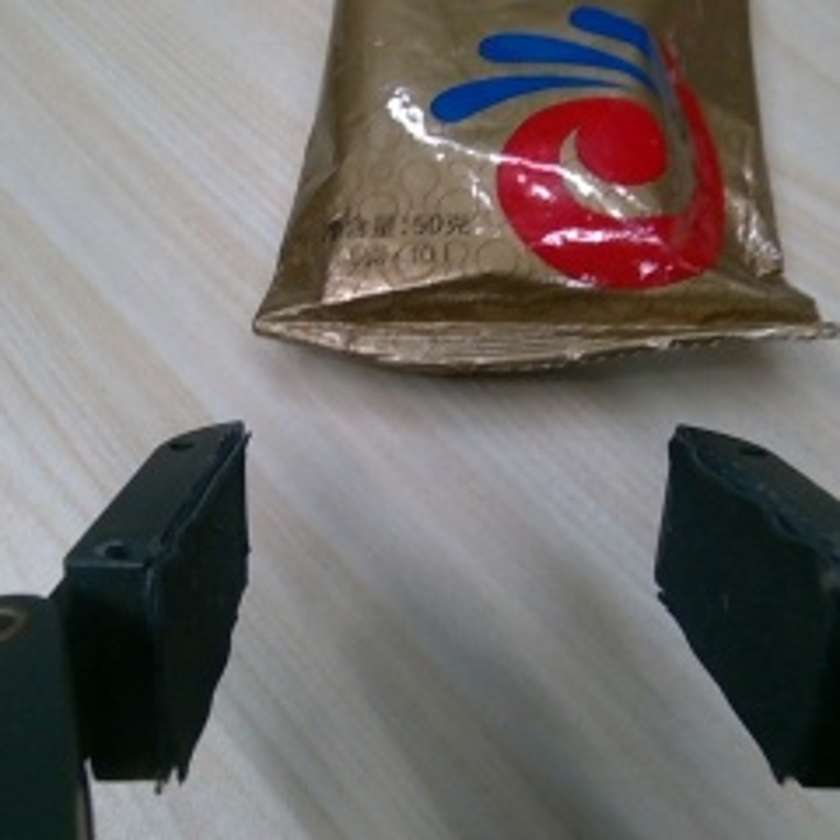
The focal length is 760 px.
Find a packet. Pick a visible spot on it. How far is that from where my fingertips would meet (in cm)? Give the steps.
Where the fingertips would meet: at (440, 464), depth ≈ 11.2 cm
Packet: at (526, 232), depth ≈ 12.9 cm
Forward = object depth - fingertip depth = 12.9 - 11.2 = 1.7 cm
Right of the fingertips ≈ 1.6 cm
Down from the fingertips ≈ -3.8 cm
Total distance = √(forward² + right² + down²) = √(1.7² + 1.6² + (-3.8)²) = 4.5 cm
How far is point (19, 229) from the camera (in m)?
0.164
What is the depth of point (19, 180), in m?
0.169
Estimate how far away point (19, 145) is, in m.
0.174
